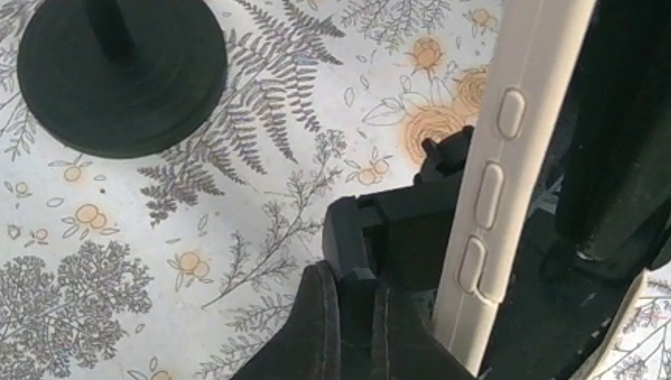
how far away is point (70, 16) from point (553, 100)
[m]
0.348 meters
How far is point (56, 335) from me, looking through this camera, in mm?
336 millimeters
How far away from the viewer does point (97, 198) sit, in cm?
36.0 centimeters
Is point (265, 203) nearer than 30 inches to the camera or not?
Yes
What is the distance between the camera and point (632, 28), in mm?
95 millimeters
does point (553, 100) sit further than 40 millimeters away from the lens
Yes
